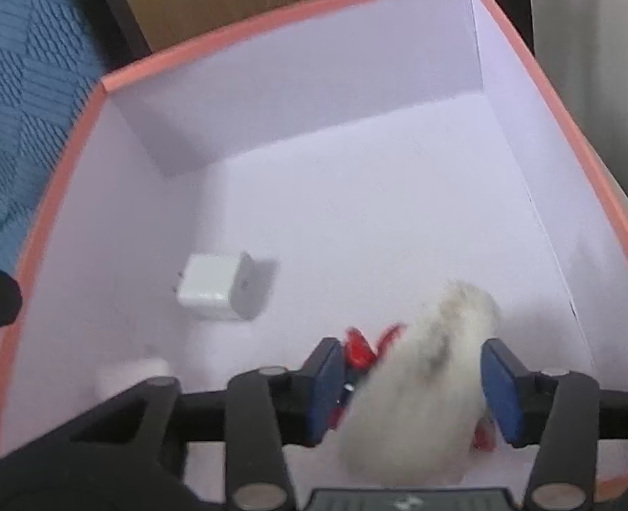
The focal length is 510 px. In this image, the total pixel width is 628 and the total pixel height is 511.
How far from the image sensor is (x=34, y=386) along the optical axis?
0.251m

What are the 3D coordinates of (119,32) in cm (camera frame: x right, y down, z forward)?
(-16.5, -17.4, 36.4)

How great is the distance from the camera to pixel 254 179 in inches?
16.53

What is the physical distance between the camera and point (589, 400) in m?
0.077

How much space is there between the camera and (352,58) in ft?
1.223

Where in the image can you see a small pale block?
(132,377)

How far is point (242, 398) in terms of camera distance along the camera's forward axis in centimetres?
8.7

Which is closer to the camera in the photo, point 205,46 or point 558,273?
point 558,273

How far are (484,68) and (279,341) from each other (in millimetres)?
256

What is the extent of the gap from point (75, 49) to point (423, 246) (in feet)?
1.090

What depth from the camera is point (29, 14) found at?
353 mm

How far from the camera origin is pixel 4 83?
0.410 metres

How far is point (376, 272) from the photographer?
0.329 meters

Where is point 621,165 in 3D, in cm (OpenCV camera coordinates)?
(30.5, -8.9, 43.6)

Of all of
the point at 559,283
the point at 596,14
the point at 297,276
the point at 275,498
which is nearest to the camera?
the point at 275,498

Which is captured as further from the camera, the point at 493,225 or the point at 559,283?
the point at 493,225

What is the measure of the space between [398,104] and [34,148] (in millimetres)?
373

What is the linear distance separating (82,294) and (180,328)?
0.251 feet
